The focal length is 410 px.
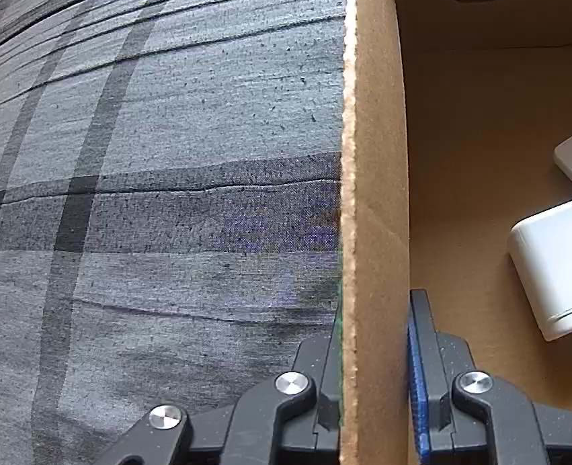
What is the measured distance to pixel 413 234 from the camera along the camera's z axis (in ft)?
0.60

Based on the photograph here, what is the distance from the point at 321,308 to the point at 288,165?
0.259ft

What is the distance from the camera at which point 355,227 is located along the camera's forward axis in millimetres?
80

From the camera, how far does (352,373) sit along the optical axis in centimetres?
7.0

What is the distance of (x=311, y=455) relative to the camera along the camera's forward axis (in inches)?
2.77

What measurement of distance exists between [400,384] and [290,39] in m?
0.23

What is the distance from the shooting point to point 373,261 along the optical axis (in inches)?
3.42

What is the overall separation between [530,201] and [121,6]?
0.40 metres

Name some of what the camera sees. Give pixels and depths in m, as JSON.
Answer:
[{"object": "cardboard box", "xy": [376, 134], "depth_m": 0.100}, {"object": "grey plaid bedspread", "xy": [117, 101], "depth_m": 0.287}]

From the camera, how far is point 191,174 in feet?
0.78

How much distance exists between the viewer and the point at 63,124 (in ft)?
0.98

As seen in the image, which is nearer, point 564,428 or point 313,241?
point 564,428

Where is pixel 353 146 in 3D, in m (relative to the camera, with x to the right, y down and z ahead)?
(0.014, -0.018, 0.086)

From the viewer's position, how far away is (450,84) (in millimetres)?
203

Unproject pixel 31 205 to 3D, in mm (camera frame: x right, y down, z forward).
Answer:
(-197, -15, 274)

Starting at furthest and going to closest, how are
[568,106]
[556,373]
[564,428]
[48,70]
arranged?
[48,70]
[568,106]
[556,373]
[564,428]

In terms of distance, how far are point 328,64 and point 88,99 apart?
200 mm

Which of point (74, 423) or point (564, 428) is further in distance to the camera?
point (74, 423)
